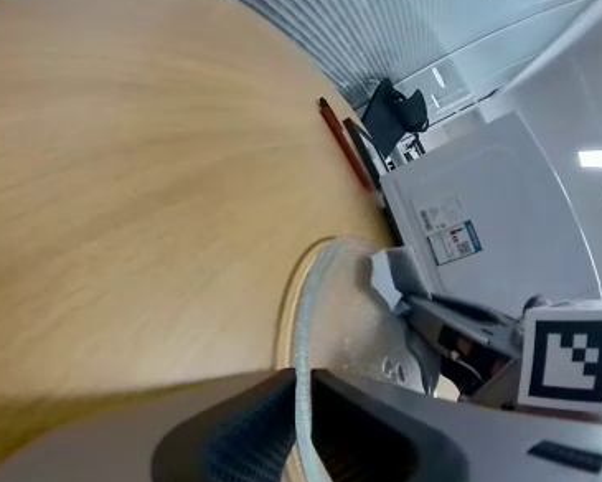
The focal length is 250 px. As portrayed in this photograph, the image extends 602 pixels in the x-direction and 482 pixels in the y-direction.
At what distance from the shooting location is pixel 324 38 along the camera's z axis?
631 millimetres

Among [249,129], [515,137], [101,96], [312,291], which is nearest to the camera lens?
[101,96]

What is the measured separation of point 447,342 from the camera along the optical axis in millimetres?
193

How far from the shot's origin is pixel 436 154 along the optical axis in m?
0.343

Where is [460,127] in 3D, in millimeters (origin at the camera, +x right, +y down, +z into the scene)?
(2520, -1802, 3388)

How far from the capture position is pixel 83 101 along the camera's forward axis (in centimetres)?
7.6

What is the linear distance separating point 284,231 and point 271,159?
6.0cm

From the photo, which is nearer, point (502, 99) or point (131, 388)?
point (131, 388)

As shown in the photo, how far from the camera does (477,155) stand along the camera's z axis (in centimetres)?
30.7

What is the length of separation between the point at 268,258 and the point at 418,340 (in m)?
0.180

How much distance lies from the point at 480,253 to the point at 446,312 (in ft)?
0.492

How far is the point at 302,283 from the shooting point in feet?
0.491

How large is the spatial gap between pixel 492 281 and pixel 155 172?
379 millimetres

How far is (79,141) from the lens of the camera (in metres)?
0.072

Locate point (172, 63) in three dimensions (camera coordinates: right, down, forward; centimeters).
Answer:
(-8.1, -11.3, 12.9)

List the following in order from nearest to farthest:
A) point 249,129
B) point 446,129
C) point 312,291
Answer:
point 312,291 < point 249,129 < point 446,129

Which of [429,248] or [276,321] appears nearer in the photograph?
[276,321]

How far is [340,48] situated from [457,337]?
0.896 metres

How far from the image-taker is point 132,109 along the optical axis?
9.6 cm

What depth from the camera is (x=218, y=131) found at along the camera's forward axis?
5.58 inches

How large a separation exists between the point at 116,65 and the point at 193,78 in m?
0.055

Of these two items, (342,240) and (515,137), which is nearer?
(342,240)

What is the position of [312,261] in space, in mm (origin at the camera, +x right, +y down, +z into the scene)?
(8, 14, 164)
